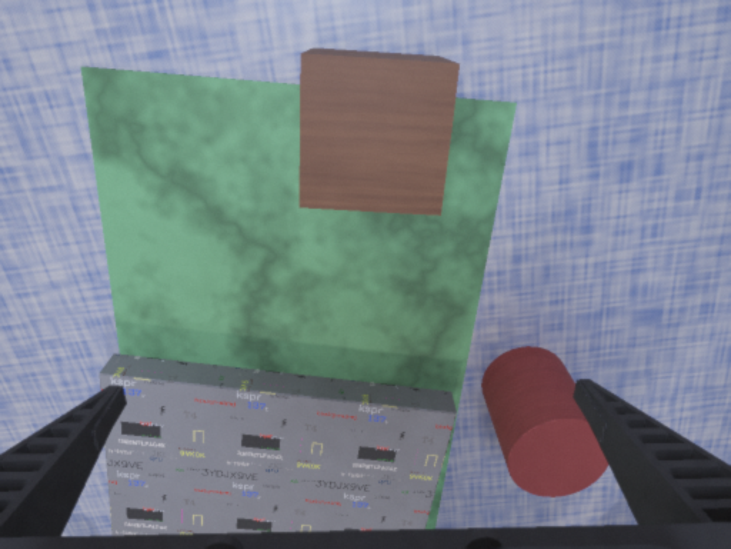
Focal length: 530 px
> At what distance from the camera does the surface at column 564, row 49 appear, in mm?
About 244 millimetres.
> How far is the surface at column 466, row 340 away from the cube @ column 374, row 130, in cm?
About 15.2 centimetres.
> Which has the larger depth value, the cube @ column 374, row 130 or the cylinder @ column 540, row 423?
The cylinder.
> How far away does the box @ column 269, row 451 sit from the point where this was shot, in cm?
About 31.5 centimetres.
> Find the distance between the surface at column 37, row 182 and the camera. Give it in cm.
About 26.8 centimetres.
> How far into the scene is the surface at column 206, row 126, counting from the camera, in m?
About 0.256 metres.
